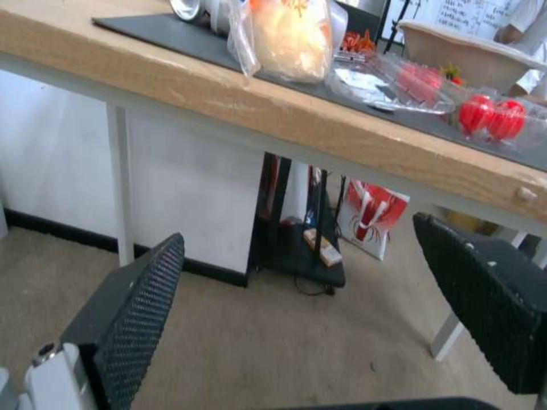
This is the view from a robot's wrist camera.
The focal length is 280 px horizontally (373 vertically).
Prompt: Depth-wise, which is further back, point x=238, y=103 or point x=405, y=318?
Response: point x=405, y=318

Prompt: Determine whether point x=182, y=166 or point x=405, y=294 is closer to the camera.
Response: point x=182, y=166

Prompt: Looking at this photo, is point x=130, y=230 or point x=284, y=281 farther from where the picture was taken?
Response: point x=284, y=281

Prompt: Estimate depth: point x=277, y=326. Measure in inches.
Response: 39.0

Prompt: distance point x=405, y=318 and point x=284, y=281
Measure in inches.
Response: 21.1

